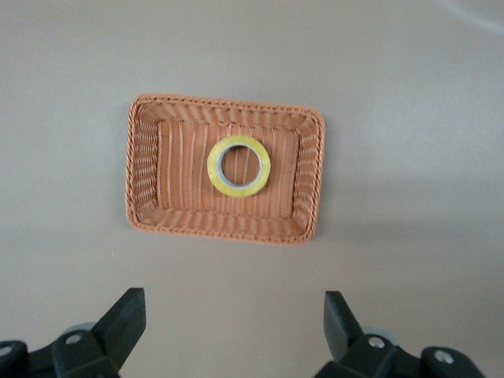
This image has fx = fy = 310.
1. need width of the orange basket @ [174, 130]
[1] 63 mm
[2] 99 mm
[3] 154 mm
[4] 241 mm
[4]
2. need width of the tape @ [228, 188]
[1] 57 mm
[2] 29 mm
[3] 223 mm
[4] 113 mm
[4]
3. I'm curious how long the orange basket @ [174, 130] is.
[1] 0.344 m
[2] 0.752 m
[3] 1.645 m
[1]
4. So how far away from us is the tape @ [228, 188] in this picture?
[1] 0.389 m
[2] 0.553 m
[2]
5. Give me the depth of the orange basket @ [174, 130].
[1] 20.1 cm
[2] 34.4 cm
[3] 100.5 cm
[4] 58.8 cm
[4]
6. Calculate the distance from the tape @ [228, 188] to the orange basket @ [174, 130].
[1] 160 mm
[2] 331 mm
[1]
